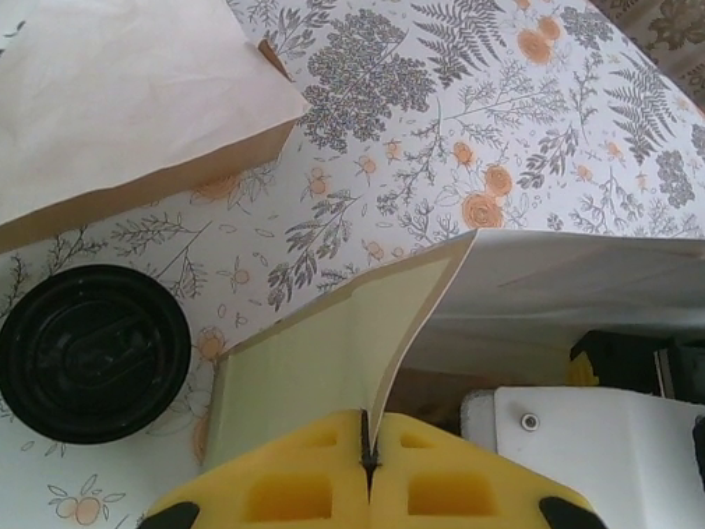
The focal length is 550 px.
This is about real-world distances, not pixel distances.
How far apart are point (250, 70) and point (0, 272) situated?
18.7 cm

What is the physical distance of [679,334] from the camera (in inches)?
7.97

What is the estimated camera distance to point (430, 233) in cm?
42.2

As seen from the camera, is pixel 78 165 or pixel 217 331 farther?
pixel 217 331

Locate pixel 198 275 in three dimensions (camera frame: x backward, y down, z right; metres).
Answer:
(-0.344, 0.007, -0.097)

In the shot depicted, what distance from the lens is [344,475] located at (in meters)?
0.071

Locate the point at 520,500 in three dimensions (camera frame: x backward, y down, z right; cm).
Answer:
(-6.4, 2.8, 2.0)

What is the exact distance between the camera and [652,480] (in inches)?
5.95

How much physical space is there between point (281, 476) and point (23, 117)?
0.290 meters

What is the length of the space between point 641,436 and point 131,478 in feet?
0.839

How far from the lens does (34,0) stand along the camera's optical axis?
0.075 metres

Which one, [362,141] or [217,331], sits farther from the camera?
[362,141]

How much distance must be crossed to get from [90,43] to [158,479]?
0.832 ft

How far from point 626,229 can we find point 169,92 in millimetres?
422

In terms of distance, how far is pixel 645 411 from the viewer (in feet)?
0.532

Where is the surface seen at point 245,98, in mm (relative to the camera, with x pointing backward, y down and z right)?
(-330, -102, -66)

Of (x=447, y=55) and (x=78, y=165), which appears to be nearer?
(x=78, y=165)

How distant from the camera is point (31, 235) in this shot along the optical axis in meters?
0.299

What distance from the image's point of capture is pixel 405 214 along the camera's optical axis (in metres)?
0.419

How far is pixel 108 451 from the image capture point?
0.977 feet

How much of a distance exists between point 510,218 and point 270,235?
20.9 centimetres

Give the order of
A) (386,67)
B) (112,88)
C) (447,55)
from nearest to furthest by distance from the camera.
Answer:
(112,88)
(386,67)
(447,55)

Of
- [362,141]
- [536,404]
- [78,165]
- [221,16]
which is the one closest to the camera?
[536,404]
